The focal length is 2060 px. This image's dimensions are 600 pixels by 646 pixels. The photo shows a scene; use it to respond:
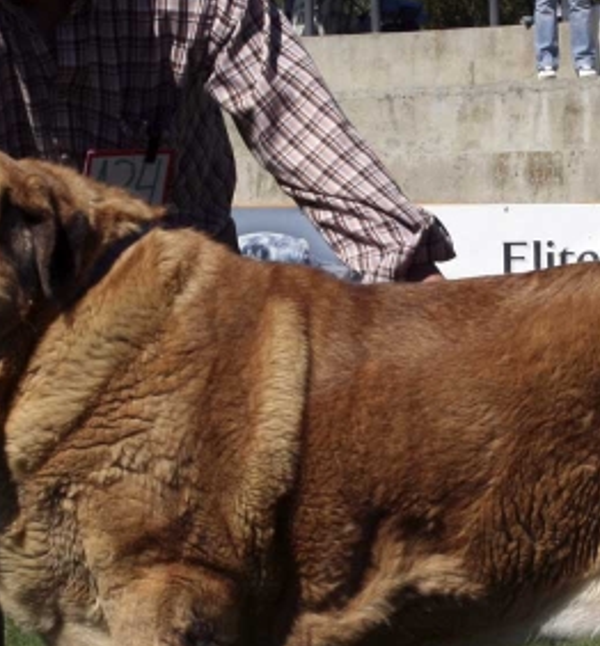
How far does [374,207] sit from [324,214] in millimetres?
157

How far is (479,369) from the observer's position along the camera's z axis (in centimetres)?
448

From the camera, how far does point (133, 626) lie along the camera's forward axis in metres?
4.42

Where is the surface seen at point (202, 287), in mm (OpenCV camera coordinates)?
(-215, -78, 4553)

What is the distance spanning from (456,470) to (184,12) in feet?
4.56

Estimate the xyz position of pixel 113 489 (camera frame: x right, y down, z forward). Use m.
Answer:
(-0.40, 0.36, 4.41)

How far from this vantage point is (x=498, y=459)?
446 centimetres

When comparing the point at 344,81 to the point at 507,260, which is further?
the point at 344,81

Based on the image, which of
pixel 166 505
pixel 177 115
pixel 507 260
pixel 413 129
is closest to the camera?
pixel 166 505

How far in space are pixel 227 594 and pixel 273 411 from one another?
0.41 meters

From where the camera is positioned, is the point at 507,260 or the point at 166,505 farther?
the point at 507,260

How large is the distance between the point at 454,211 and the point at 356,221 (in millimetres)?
5757

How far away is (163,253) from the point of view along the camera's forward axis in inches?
180

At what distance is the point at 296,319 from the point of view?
454 centimetres

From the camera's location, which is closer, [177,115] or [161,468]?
[161,468]

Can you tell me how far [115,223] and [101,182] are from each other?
0.37 m

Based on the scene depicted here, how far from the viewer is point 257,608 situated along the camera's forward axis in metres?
4.51

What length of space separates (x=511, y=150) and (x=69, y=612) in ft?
36.4

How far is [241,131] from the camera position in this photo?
17.0 feet

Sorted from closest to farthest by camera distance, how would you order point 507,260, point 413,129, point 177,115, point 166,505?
point 166,505
point 177,115
point 507,260
point 413,129

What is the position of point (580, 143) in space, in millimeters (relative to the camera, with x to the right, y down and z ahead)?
(2057, -1318, 15117)

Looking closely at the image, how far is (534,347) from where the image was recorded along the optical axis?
4477 millimetres

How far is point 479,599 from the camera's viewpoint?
4.52m
